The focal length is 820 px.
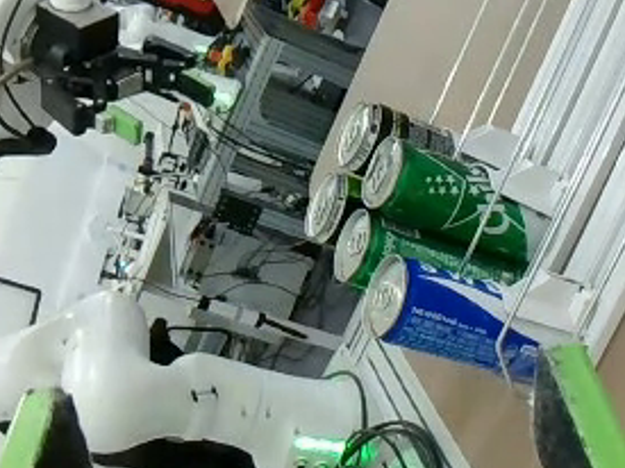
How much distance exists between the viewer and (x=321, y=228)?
1.991 ft

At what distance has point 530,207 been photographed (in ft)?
1.85

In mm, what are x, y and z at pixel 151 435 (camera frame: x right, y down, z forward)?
(-198, 247, 973)

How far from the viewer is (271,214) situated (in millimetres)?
3333

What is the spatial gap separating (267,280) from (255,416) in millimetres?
2870

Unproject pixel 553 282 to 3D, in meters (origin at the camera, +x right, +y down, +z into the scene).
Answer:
(0.156, 0.033, 0.520)

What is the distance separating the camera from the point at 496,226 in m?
0.55

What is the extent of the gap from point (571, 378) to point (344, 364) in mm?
1091

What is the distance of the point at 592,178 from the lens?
54.4 centimetres

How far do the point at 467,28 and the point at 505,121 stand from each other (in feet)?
0.58

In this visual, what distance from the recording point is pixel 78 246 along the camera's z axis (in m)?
2.95

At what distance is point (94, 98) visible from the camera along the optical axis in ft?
2.38

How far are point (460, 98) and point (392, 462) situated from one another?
457 millimetres

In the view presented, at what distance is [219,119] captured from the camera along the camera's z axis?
114.59 inches

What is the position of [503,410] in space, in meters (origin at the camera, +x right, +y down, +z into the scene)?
(0.136, 0.129, 0.575)

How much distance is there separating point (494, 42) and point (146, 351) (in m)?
0.55

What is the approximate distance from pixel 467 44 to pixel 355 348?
1.748ft

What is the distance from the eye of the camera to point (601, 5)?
1.941 ft
